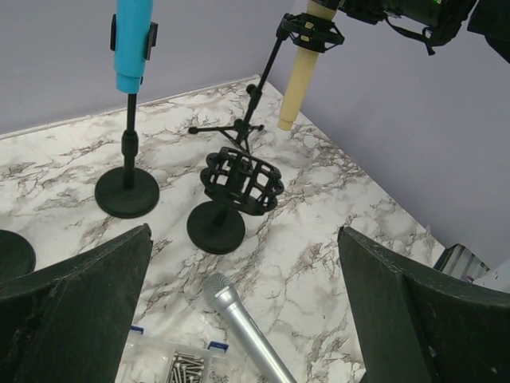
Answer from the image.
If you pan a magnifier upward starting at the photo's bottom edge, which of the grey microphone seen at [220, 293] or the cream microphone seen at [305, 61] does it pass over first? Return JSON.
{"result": "the grey microphone"}
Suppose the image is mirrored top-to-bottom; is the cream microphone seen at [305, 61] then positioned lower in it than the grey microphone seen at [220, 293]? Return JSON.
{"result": "yes"}
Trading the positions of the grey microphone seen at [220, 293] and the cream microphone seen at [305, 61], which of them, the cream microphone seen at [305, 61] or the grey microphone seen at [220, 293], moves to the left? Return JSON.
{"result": "the cream microphone"}
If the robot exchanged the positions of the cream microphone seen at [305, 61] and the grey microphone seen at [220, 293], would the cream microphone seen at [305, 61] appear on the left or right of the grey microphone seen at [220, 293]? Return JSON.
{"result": "left"}
